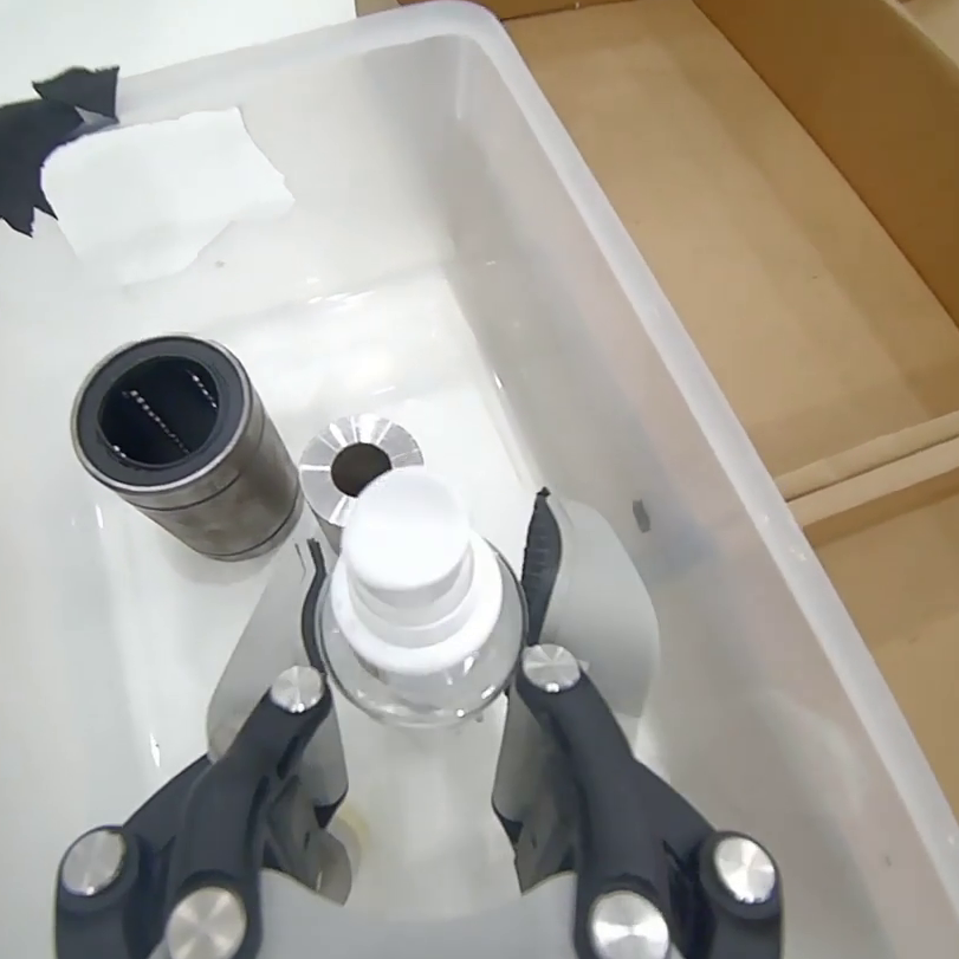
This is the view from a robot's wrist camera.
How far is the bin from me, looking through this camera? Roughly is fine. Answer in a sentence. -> Seen from the camera, the bin lies at a depth of 13 cm.
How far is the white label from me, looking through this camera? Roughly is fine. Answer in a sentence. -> Seen from the camera, the white label lies at a depth of 18 cm.
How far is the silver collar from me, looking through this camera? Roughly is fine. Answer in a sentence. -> Seen from the camera, the silver collar lies at a depth of 18 cm.
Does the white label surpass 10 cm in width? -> no
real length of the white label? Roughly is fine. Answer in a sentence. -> The actual length of the white label is close to 7 cm.
